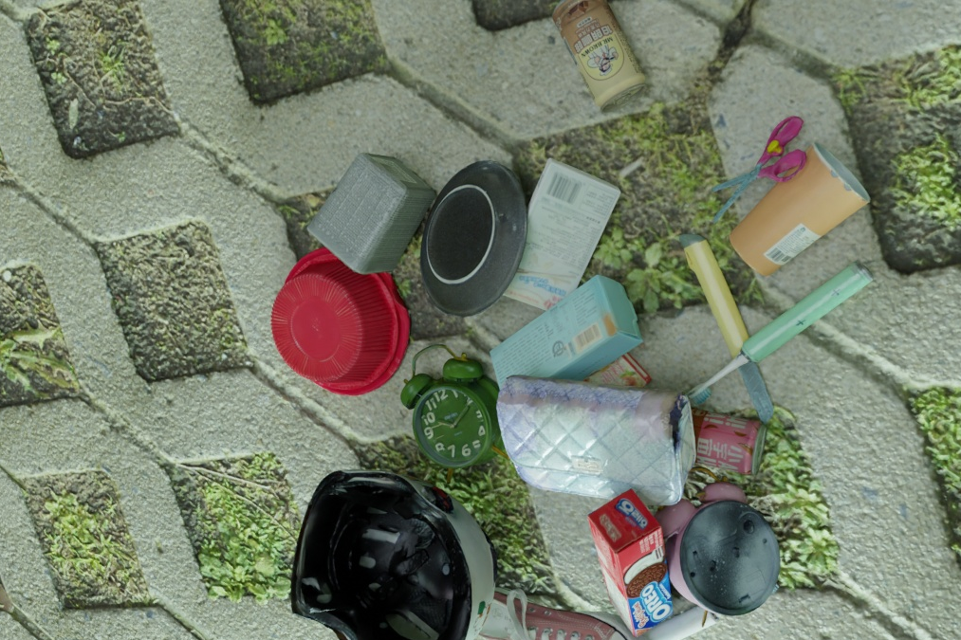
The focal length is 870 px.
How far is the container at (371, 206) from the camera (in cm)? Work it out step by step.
Edges: (409, 167), (342, 262)
Physical size across the view ≈ 13.5 cm
Apparent size = √((409 - 342)² + (262 - 167)²) = 116 px
Depth = focal length × physical size / apparent size = 870 × 13.5 / 116 = 101.2 cm
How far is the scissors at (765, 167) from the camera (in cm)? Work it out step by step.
Edges: (714, 217), (801, 130)
Physical size across the view ≈ 12.0 cm
Apparent size = √((801 - 714)² + (217 - 130)²) = 123 px
Depth = focal length × physical size / apparent size = 870 × 12.0 / 123 = 84.9 cm
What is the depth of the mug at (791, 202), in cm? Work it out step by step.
Edges: (845, 167), (747, 265)
Physical size across the view ≈ 13.6 cm
Apparent size = √((845 - 747)² + (265 - 167)²) = 139 px
Depth = focal length × physical size / apparent size = 870 × 13.6 / 139 = 85.1 cm
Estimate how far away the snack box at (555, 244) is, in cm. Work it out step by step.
Edges: (586, 173), (527, 305)
Physical size across the view ≈ 15.8 cm
Apparent size = √((586 - 527)² + (305 - 173)²) = 145 px
Depth = focal length × physical size / apparent size = 870 × 15.8 / 145 = 94.8 cm
